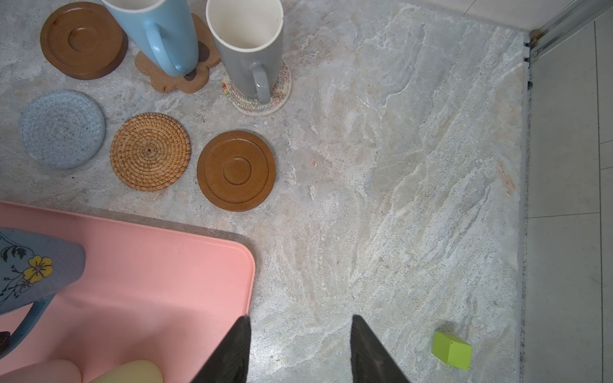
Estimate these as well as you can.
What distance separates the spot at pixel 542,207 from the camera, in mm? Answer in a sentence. From where the picture was taken, the spot at pixel 542,207 is about 371 mm away.
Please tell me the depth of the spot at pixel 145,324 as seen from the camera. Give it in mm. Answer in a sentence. Looking through the camera, the spot at pixel 145,324 is about 279 mm away.
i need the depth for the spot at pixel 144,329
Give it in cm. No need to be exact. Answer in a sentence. The camera sees the spot at pixel 144,329 at a depth of 28 cm.
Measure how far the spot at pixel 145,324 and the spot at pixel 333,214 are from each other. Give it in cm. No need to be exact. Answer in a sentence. In the real scene, the spot at pixel 145,324 and the spot at pixel 333,214 are separated by 29 cm, point to point.
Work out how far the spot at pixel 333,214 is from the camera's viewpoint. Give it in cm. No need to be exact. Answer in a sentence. The estimated depth of the spot at pixel 333,214 from the camera is 32 cm.
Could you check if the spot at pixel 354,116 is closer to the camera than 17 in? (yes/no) Yes.
